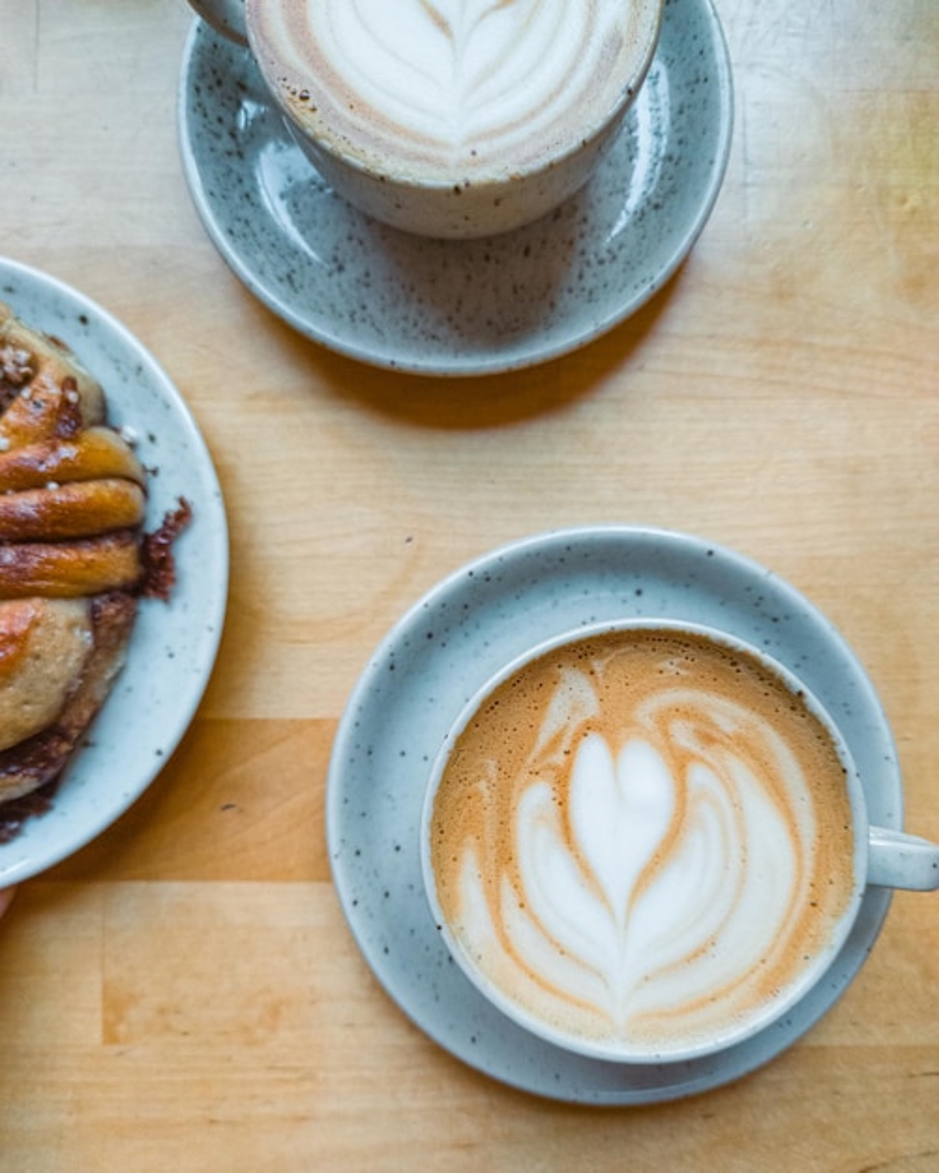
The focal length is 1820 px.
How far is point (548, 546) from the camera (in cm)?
46.1
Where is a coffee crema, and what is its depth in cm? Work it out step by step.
Position in the image: (643, 842)
Opposite edges: (535, 1018), (756, 658)
Size in pixels = √((756 - 535)² + (1018 - 658)²) = 422 px
Real size ≈ 10.2 cm
Depth = focal length × real size / size in pixels = 1820 × 10.2 / 422 = 44.0 cm
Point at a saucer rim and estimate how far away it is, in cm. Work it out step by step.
Position in the image: (574, 1065)
Opposite edges: (568, 1098), (647, 531)
Size in pixels = √((647 - 568)² + (1098 - 531)²) = 572 px
Real size ≈ 14.6 cm
Depth = focal length × real size / size in pixels = 1820 × 14.6 / 572 = 46.5 cm
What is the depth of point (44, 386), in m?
0.463
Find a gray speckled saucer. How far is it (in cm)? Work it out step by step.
Position in the image: (439, 696)
Opposite edges: (411, 1016), (703, 544)
Size in pixels = √((703 - 411)² + (1016 - 544)²) = 555 px
Real size ≈ 14.2 cm
Depth = focal length × real size / size in pixels = 1820 × 14.2 / 555 = 46.6 cm
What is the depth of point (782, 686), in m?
0.433
